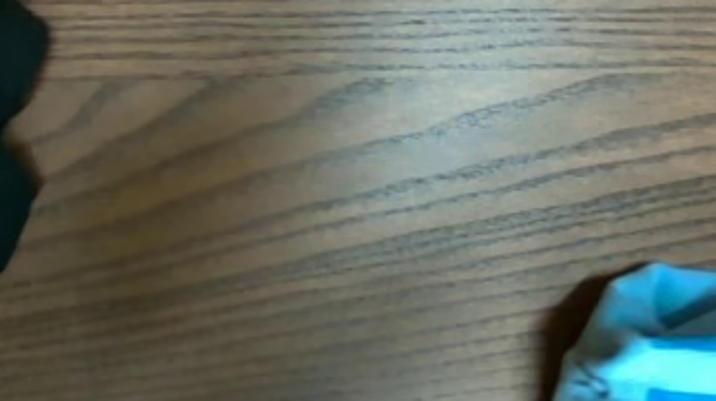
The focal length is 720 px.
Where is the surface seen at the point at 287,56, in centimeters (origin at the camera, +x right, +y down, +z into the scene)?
(-2.3, -4.6, 24.0)

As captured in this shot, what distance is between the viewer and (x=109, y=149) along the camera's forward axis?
24.0cm

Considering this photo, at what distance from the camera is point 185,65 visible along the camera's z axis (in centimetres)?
23.9

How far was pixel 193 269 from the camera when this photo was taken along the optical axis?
0.801 ft

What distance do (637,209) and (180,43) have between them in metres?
0.16

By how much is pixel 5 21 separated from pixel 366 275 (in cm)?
13.4

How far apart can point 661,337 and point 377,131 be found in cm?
11.0

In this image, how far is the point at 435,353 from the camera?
0.25 m

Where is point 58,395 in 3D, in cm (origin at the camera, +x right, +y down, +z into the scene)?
(-10.3, 6.7, 24.5)

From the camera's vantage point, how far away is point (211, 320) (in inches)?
9.68

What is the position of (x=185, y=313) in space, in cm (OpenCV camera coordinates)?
(-5.9, 3.9, 24.5)

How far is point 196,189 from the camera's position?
242 mm

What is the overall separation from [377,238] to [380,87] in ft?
0.16

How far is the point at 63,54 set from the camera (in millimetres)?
237

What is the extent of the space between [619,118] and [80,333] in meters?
0.20

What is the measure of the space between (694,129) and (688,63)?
0.02 metres

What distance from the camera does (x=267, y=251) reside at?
0.803 feet

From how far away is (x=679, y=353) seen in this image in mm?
198
